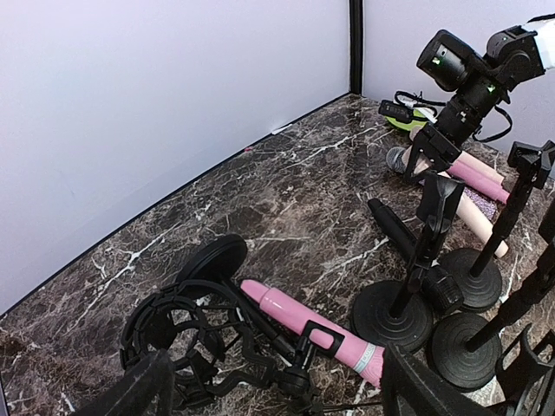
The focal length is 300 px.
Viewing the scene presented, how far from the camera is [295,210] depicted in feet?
1.70

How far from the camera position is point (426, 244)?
227mm

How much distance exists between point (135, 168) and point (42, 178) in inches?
7.31

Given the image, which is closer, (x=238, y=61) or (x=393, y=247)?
(x=393, y=247)

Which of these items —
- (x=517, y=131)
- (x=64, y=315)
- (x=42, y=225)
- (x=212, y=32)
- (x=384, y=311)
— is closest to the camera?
(x=384, y=311)

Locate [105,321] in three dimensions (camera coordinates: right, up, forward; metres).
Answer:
(-0.256, -0.174, 0.390)

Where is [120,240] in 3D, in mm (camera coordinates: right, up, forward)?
(-281, -59, 510)

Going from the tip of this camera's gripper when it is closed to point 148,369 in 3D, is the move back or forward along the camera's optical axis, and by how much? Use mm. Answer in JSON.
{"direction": "back", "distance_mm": 17}

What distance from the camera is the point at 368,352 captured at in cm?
28.5

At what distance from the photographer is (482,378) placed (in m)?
0.25

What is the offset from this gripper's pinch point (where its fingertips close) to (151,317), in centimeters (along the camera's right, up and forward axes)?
(-8.2, -1.8, 8.6)

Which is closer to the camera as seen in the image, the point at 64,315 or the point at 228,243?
the point at 228,243

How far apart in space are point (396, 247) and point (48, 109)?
23.14 inches

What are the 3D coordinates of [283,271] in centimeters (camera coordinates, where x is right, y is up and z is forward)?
(1.9, -9.1, 42.8)

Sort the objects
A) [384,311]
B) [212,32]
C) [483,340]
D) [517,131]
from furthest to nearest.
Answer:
1. [517,131]
2. [212,32]
3. [384,311]
4. [483,340]

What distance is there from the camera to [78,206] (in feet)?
1.56

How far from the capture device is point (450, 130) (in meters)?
0.35

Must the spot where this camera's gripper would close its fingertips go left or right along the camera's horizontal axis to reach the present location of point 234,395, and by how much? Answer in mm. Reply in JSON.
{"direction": "left", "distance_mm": 45}

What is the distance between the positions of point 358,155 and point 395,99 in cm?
21.0

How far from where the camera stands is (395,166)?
53.5 centimetres

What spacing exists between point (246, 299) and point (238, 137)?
43.2 cm

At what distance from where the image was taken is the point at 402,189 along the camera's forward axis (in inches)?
20.50

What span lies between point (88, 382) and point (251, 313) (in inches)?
10.38

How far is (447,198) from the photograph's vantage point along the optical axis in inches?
8.88

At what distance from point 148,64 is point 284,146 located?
34.4 cm

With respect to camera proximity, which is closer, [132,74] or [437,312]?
[437,312]

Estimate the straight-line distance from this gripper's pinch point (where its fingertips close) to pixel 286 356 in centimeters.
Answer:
25.5
